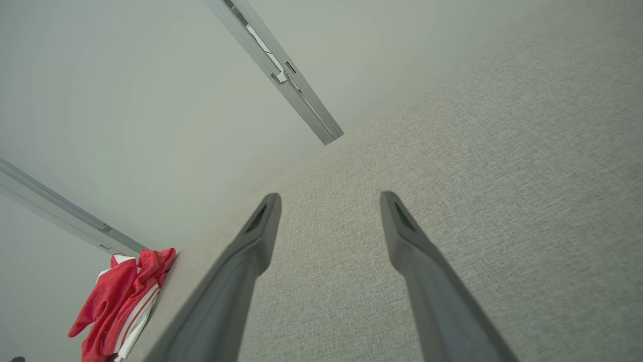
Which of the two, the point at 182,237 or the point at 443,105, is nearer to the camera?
the point at 443,105

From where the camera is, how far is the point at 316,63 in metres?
0.658

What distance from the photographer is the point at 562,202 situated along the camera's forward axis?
160 millimetres

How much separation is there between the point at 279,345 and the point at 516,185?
0.796ft

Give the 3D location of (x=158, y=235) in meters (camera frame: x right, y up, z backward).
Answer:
(-0.698, -0.240, -1.056)

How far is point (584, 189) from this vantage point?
156 millimetres

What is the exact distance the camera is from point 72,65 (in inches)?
25.90

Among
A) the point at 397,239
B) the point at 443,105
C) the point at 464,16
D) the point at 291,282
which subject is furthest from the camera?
the point at 464,16

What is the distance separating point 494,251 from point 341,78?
0.610m

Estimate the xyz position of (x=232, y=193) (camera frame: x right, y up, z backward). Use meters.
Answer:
(-0.325, -0.051, -0.917)

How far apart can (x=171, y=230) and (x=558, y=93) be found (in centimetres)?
121.3

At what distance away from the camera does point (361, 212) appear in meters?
0.268

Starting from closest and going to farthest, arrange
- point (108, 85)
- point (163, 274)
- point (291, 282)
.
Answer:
point (291, 282) < point (163, 274) < point (108, 85)

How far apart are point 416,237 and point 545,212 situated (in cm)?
14.5

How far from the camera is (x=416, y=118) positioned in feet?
1.096

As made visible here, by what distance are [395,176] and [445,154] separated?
0.055 metres

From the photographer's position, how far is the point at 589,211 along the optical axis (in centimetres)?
14.7

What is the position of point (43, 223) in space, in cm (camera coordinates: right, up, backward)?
(-97.3, -15.6, -82.3)

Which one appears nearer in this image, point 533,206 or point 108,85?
point 533,206

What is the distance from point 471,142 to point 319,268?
0.197 m

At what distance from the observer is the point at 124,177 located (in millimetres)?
882

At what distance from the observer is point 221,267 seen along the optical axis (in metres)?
0.071

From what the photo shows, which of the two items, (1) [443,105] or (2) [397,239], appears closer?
(2) [397,239]
